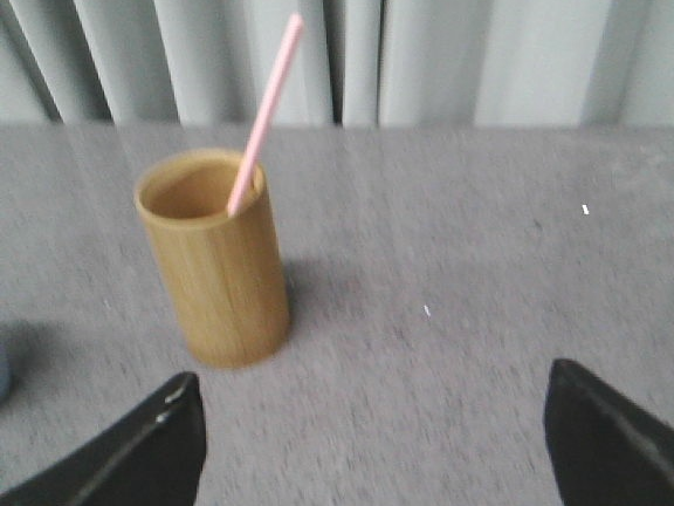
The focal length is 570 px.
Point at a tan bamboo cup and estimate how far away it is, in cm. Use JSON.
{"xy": [219, 261], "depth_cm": 34.5}
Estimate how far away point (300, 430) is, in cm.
37.2
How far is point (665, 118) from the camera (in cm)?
68.9
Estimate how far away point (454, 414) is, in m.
0.379
